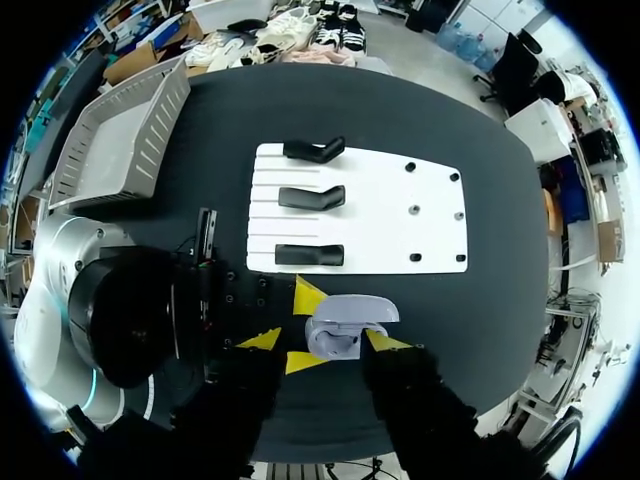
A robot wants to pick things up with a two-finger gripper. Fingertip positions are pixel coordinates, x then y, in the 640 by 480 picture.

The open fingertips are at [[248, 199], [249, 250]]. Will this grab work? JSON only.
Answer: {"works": false, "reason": "misses"}

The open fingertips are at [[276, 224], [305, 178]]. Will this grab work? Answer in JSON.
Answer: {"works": true}

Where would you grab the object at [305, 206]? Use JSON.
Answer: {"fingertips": [[309, 220], [310, 185]]}

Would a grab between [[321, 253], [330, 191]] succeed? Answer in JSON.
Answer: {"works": false, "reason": "finger_hits_object"}

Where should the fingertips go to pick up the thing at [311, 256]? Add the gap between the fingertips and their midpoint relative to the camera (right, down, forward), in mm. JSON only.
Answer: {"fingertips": [[308, 236], [308, 274]], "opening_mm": 42, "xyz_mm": [-17, 5, 229]}

